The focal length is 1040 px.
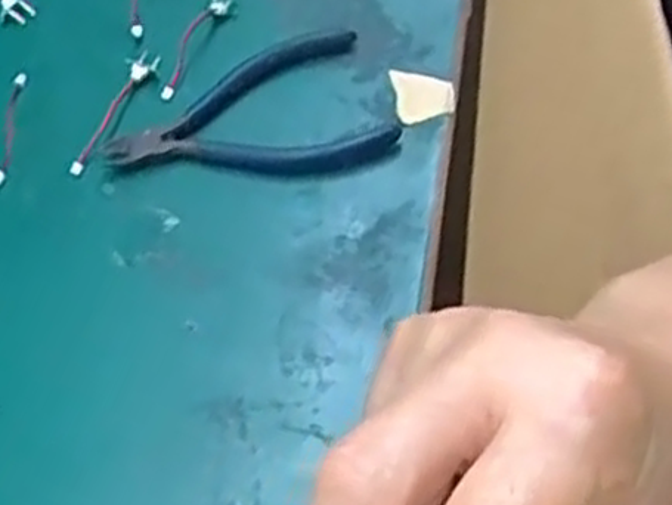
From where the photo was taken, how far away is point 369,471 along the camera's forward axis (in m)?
0.20

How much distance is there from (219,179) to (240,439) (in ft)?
0.37

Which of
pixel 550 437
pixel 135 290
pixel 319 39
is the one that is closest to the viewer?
pixel 550 437

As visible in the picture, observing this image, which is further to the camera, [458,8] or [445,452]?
[458,8]

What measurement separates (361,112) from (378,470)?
0.26m

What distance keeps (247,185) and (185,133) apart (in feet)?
0.12

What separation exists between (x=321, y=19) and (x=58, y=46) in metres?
0.12

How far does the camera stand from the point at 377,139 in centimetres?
42.1

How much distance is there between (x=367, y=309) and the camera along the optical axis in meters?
0.39

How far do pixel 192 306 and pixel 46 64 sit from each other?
0.478 ft

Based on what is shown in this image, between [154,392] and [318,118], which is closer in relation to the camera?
[154,392]

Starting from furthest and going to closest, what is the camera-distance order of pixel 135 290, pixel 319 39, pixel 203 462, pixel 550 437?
1. pixel 319 39
2. pixel 135 290
3. pixel 203 462
4. pixel 550 437

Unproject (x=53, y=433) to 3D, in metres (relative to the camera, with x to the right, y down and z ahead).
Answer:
(-0.102, 0.065, 0.372)

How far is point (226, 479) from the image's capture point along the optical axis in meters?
0.36

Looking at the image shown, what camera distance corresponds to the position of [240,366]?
382 millimetres

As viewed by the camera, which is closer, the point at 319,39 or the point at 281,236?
the point at 281,236

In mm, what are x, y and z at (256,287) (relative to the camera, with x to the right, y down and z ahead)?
(-31, 13, 398)

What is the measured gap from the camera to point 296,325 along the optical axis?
0.39 m

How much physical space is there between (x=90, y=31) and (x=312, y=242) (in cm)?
15.5

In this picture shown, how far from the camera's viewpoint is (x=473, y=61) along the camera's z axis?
1.565ft

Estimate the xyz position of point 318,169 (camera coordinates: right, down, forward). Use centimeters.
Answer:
(-0.7, -3.4, 42.0)

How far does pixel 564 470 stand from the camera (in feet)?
0.68

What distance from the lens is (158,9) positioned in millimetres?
470
